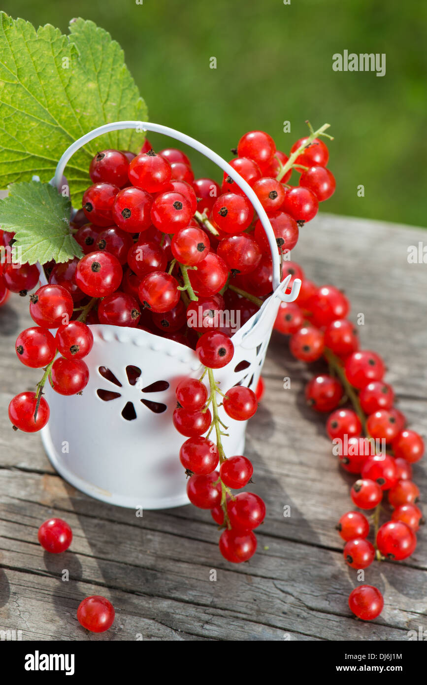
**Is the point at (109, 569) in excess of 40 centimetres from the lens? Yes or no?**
no

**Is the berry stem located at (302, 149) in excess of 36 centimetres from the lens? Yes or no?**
no

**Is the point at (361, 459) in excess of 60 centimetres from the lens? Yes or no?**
no

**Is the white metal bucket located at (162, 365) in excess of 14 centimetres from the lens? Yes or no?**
yes

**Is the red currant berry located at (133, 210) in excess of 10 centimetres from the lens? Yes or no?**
yes

